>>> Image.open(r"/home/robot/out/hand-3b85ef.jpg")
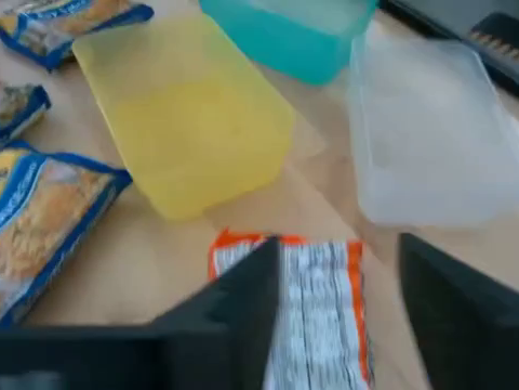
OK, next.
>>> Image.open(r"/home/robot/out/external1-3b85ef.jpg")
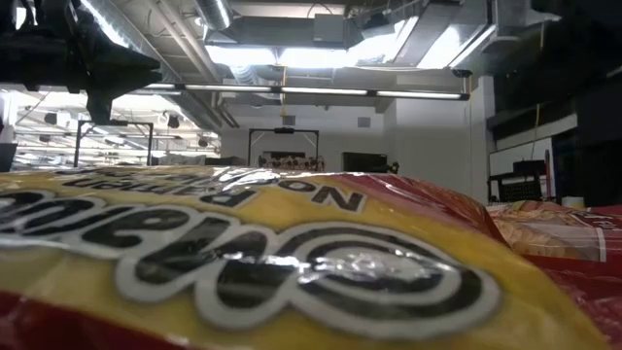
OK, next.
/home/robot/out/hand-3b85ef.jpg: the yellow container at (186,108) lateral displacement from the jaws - left by 132 mm
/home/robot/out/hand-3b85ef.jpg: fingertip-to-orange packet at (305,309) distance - 141 mm
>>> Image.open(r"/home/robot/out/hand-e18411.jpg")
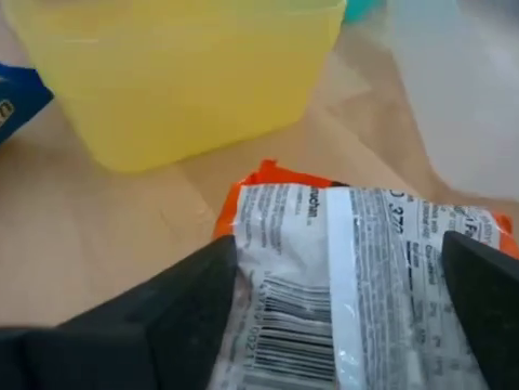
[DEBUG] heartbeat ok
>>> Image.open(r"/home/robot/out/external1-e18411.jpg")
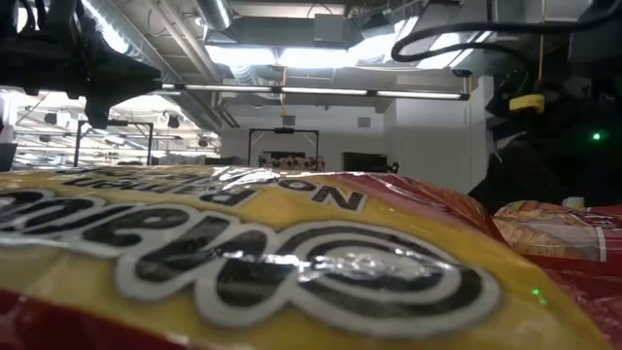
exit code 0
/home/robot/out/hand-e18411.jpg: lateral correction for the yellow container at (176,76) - left
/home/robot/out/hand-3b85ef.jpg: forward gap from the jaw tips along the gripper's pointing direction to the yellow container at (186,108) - 265 mm
